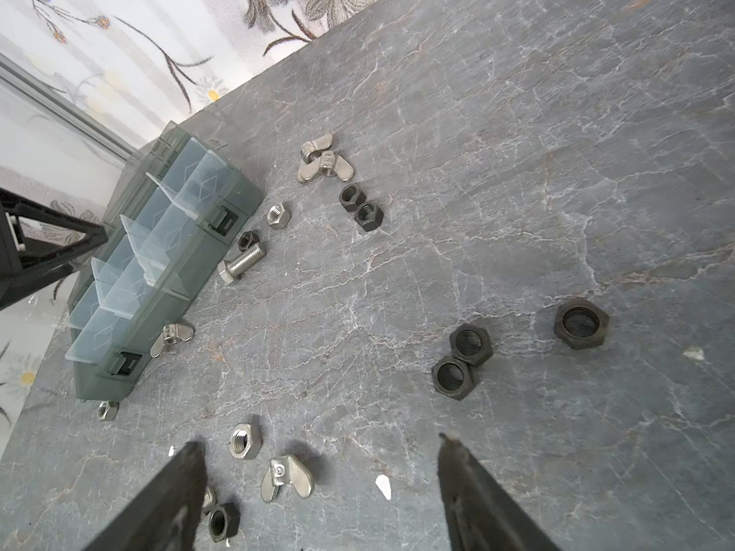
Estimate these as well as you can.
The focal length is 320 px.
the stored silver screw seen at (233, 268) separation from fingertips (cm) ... 26.5
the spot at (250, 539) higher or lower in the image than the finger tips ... lower
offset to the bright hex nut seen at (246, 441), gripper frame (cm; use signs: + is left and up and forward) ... [5.9, -14.7, 12.0]
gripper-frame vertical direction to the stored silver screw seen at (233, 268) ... down
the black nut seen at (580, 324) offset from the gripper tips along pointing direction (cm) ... 7.5
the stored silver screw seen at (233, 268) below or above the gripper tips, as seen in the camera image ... above
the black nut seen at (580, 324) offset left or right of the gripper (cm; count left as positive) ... -13.6
